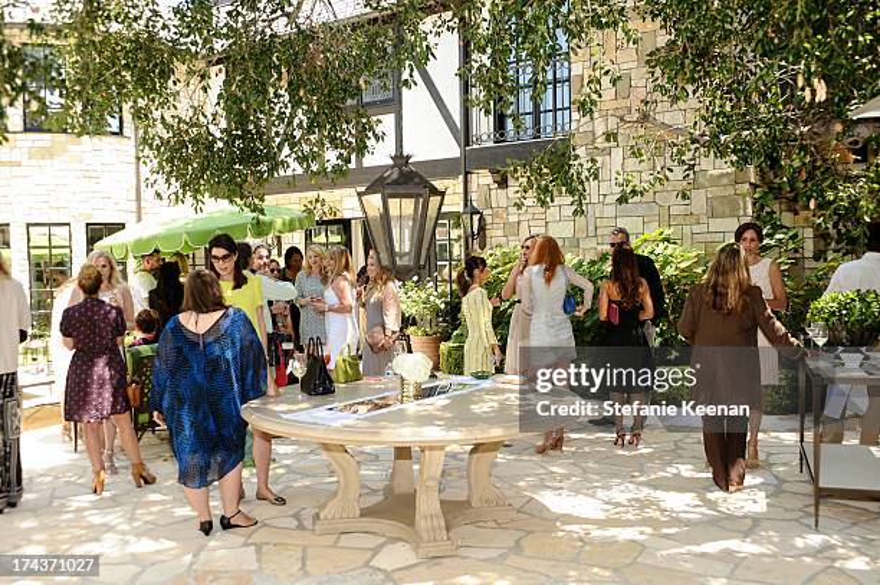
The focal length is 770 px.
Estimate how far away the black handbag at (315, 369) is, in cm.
459.8
